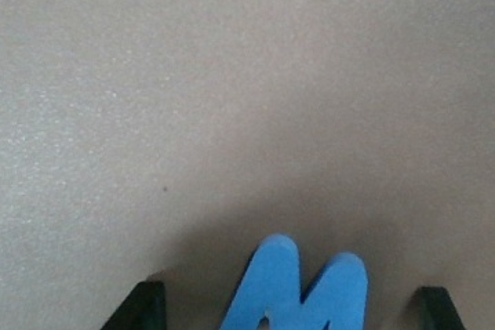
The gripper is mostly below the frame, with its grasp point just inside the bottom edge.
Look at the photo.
the depth at the blue letter at (269, 292)? Answer: about 5.5 inches
Relative to the gripper's current aim, how far over and up or down is the blue letter at (269, 292)? Answer: left by 0.2 inches / up by 0.8 inches
